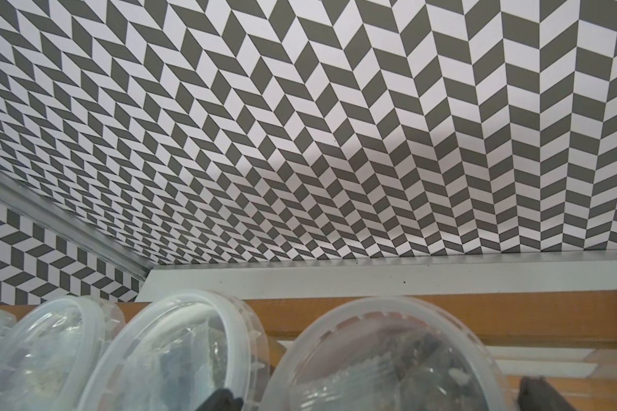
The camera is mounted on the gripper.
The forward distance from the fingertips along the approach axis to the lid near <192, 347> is three centimetres.
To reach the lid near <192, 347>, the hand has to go left.
